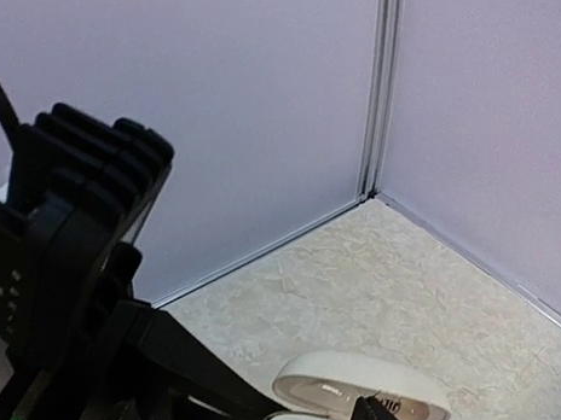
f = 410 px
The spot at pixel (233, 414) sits 12 centimetres from the camera.
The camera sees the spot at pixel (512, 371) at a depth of 49 centimetres.
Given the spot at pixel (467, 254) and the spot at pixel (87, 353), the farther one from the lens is the spot at pixel (467, 254).
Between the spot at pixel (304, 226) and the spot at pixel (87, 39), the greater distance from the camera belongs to the spot at pixel (304, 226).
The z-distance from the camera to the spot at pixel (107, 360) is 11 centimetres.
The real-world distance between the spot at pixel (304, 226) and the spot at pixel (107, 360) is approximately 65 centimetres.
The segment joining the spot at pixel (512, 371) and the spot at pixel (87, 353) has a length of 57 centimetres.
